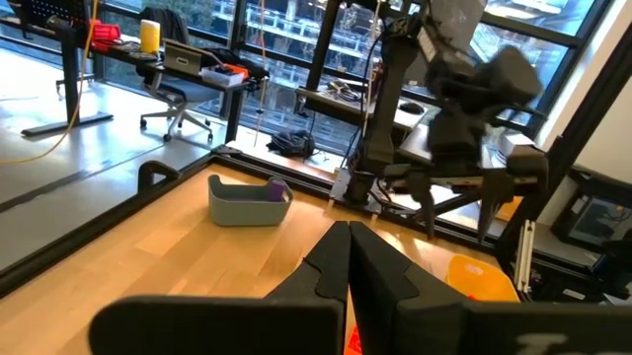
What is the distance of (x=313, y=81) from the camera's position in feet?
4.065

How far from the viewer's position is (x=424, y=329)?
0.150 ft

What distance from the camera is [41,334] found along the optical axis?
334mm

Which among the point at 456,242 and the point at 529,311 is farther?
the point at 456,242

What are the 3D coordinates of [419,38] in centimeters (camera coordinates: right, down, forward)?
(18.8, -26.7, 59.7)

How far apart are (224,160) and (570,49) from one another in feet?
11.553

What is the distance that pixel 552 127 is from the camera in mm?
2968

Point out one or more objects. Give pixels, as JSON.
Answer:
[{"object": "blue-grey cup", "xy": [250, 200]}]

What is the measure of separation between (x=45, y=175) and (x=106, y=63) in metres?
2.127

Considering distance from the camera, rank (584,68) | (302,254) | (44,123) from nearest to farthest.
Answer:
1. (302,254)
2. (44,123)
3. (584,68)

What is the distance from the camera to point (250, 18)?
3312 mm

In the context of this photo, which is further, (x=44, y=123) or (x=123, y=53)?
(x=44, y=123)

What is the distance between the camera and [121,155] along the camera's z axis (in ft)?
7.927

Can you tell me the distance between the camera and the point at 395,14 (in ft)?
3.661

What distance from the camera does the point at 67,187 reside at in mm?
1896

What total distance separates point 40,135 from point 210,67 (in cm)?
148.1

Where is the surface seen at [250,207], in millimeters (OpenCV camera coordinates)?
(-123, 48, 573)

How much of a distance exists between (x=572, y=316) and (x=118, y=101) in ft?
13.264
